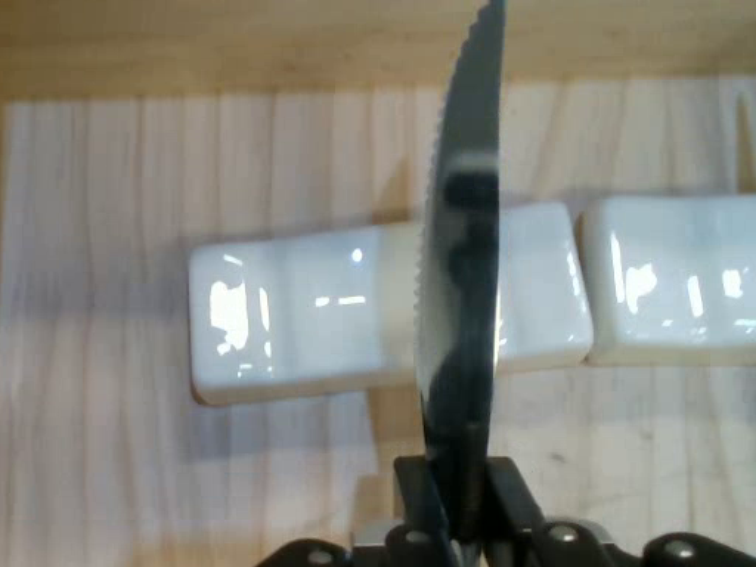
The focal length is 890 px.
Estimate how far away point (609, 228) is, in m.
0.250
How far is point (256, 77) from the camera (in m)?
0.277
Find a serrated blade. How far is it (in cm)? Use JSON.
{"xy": [461, 220], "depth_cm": 15.3}
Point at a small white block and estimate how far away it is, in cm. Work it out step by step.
Pixel: (677, 265)
Endpoints: (674, 198), (674, 363)
Size in the image = 363 - 198 = 165 px
Real size: about 4.6 cm
Distance from the camera = focal length * real size / size in the image = 890 * 4.6 / 165 = 24.8 cm
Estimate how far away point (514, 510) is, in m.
0.153
